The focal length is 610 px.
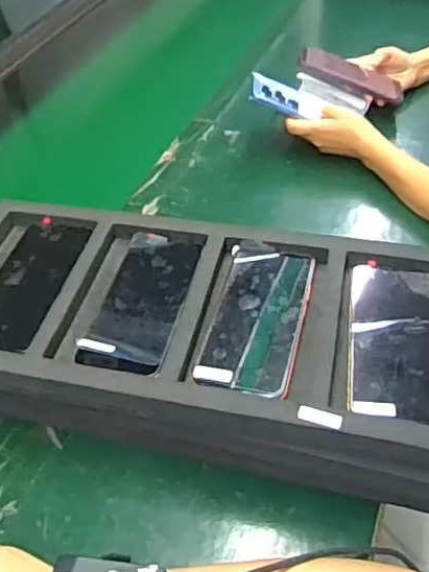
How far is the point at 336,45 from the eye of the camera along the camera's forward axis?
4.767ft

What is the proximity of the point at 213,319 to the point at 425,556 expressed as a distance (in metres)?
0.778

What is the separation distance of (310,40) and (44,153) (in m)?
0.955

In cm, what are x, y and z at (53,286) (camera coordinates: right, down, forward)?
(-15.0, 0.1, 56.3)

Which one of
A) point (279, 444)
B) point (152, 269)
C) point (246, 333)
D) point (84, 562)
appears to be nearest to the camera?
point (84, 562)

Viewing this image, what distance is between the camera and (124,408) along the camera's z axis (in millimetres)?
484

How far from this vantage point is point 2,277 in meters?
0.583

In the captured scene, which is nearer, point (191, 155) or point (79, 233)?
point (79, 233)

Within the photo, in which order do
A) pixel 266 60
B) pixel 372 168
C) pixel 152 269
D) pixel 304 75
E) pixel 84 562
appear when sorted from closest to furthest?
pixel 84 562
pixel 152 269
pixel 372 168
pixel 304 75
pixel 266 60

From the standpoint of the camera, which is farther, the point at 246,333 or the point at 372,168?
the point at 372,168

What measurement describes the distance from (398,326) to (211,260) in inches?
6.97

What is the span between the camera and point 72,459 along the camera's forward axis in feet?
1.753

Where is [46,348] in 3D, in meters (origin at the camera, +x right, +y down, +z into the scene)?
(-0.143, 0.053, 0.511)

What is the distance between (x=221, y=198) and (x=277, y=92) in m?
0.173

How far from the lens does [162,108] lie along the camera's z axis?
106.95 inches

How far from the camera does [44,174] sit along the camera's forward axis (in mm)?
2023

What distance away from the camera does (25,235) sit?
630mm

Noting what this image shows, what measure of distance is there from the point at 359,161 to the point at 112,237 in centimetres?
41.4

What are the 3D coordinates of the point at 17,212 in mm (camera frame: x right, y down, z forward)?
(-210, -78, 645)

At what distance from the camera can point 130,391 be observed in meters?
0.476

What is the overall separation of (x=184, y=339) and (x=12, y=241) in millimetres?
236

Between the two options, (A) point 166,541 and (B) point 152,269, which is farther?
(B) point 152,269

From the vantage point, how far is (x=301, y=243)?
0.592 metres
